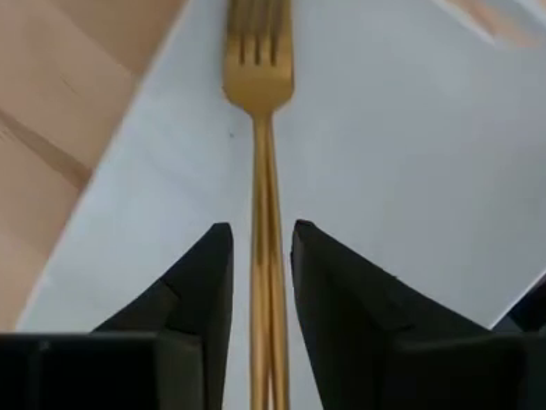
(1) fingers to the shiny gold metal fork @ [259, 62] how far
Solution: Around 8.0 centimeters, I'd say.
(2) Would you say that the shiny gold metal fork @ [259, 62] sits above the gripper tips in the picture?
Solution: Yes.
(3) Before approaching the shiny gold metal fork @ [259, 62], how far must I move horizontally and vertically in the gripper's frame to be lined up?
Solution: Move the gripper 0.3 centimeters to the right and 3.1 centimeters up.
